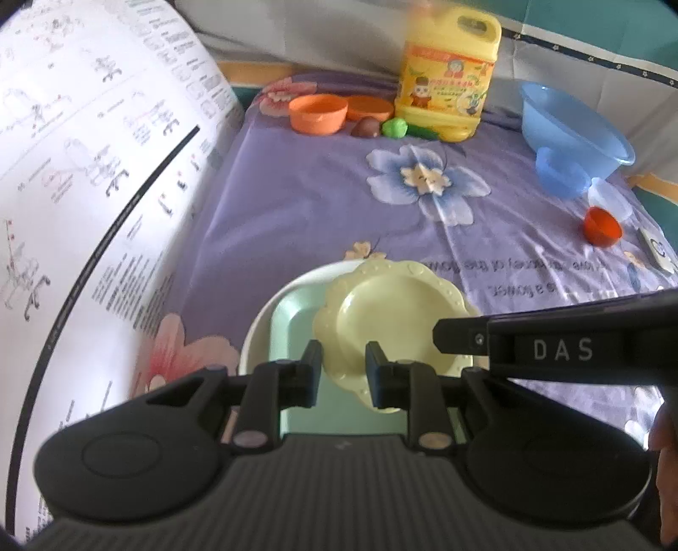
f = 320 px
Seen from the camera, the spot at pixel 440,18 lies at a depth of 33.9 cm.
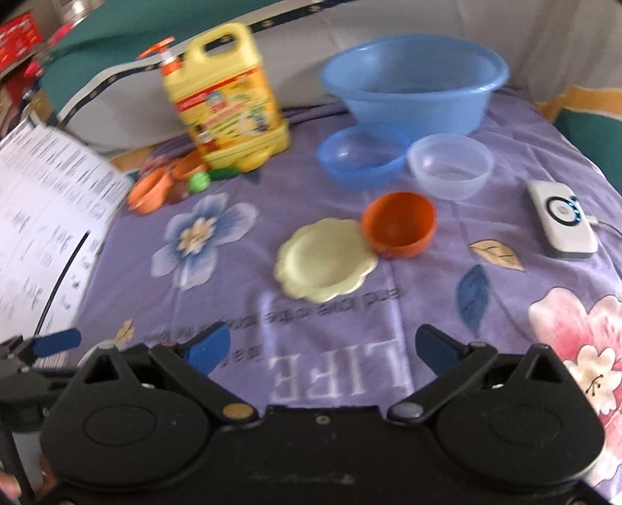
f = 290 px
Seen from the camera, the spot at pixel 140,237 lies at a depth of 41.9 cm.
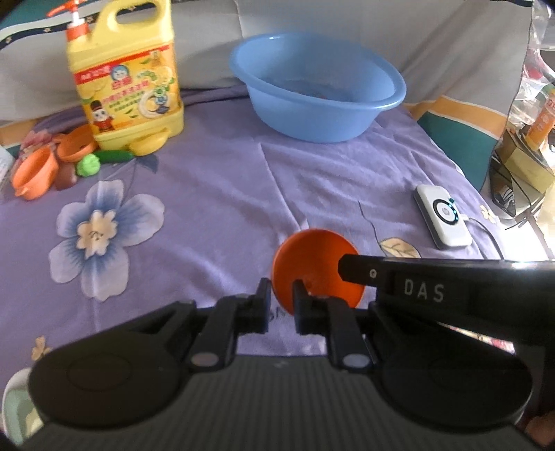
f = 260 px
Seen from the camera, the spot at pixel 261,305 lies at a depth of 10.7 cm.
